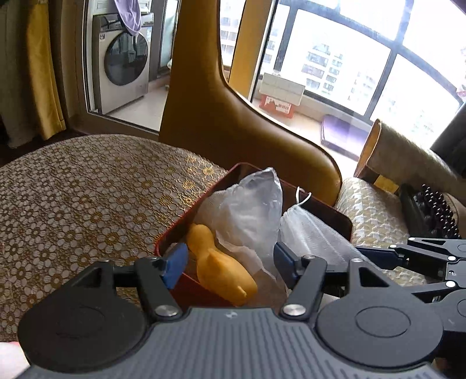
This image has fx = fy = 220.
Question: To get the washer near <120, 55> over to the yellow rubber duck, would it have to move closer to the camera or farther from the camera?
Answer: closer

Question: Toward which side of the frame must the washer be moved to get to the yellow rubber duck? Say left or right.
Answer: right

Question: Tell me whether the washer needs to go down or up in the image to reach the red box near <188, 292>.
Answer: down

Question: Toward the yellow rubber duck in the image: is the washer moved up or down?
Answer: down

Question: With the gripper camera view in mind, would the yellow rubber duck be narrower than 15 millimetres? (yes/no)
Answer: No.

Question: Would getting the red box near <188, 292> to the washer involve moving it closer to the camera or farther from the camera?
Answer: farther

